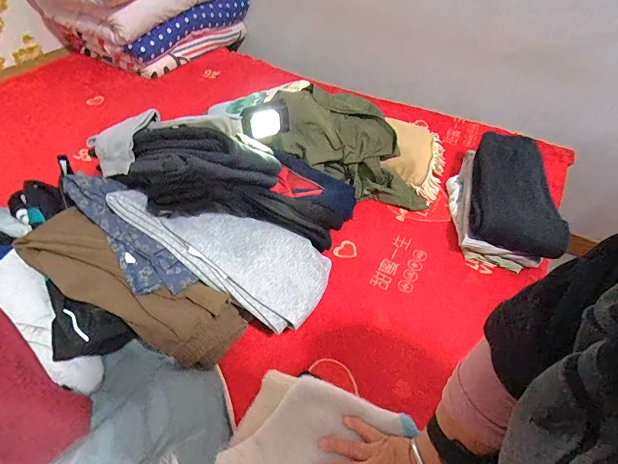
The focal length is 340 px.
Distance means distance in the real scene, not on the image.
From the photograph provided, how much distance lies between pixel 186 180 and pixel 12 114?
0.932 metres

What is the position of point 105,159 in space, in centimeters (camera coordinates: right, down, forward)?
(-43.9, -15.5, 73.5)

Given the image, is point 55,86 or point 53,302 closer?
point 53,302

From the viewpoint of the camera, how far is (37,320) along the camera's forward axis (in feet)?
1.863

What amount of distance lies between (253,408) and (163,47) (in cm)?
137.3

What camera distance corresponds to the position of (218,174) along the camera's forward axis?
0.633 meters

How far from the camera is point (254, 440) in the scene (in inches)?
17.65

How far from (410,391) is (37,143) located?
1.383m

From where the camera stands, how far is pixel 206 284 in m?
0.642

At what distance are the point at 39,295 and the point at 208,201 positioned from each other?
32.5cm

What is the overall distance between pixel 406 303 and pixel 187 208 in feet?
1.638

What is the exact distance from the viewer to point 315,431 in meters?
0.456

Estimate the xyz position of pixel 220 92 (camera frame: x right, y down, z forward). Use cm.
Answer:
(-36.5, -57.5, 140.3)

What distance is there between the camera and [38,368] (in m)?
0.544

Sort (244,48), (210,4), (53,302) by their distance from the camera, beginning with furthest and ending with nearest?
(244,48) > (210,4) > (53,302)

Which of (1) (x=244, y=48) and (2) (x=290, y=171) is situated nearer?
(2) (x=290, y=171)

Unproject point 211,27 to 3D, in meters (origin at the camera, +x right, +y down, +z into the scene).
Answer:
(-0.420, -0.878, 1.461)

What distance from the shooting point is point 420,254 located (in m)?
0.833

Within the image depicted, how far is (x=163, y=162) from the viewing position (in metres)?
0.608

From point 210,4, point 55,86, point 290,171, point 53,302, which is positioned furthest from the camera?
point 210,4

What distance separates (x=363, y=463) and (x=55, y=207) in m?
0.778

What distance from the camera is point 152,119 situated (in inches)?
28.45

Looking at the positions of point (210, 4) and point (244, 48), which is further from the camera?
point (244, 48)
